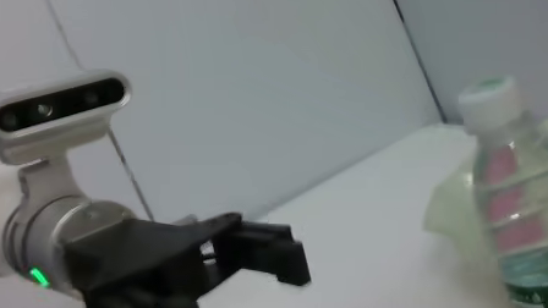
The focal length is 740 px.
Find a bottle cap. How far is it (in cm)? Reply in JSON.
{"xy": [491, 103], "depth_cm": 36.8}
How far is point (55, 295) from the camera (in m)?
0.848
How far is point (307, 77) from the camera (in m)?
0.960
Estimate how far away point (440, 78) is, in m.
0.983
